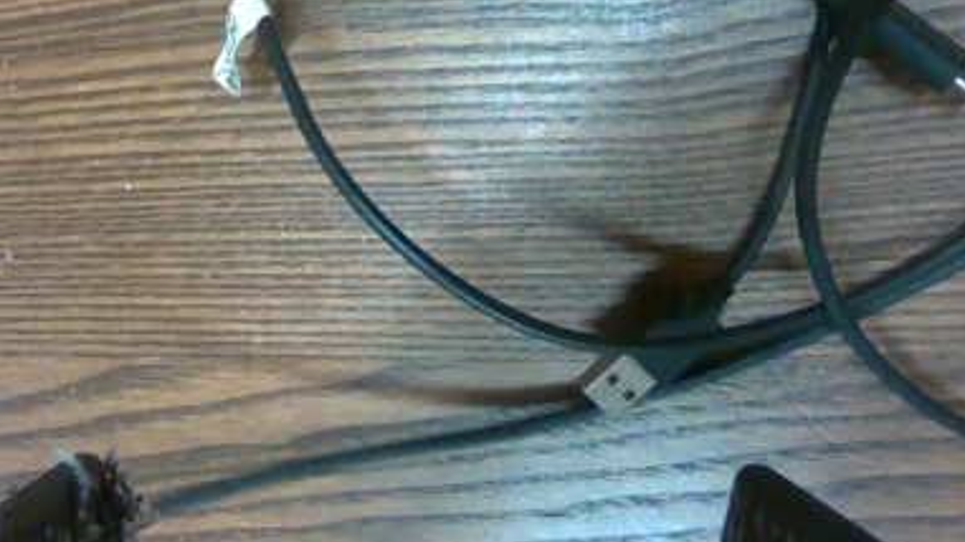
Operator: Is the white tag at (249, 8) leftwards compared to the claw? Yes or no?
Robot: yes
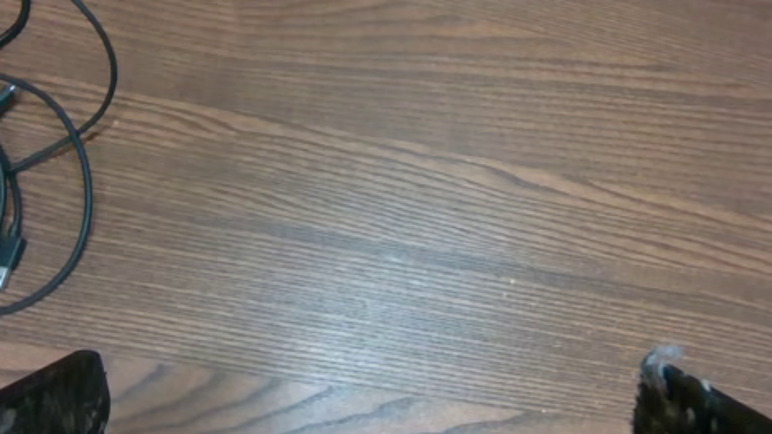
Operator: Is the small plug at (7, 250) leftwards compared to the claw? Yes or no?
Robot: yes
